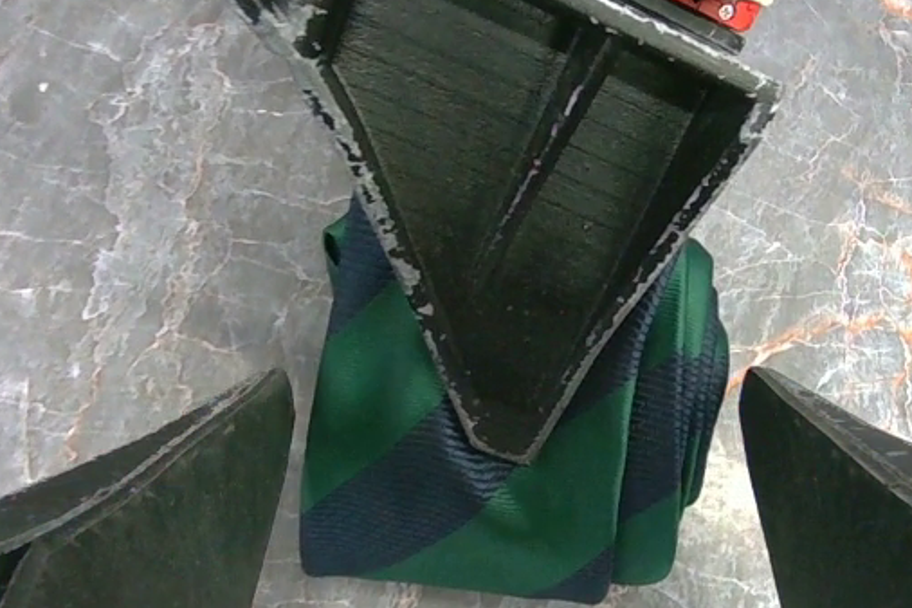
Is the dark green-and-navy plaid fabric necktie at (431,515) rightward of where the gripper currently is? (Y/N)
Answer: N
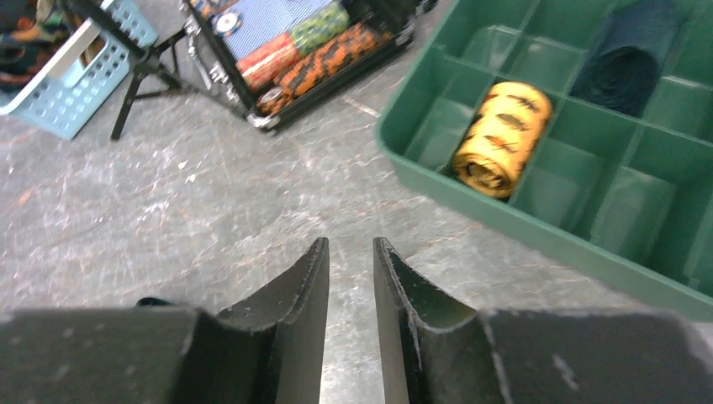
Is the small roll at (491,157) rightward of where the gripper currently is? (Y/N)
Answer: Y
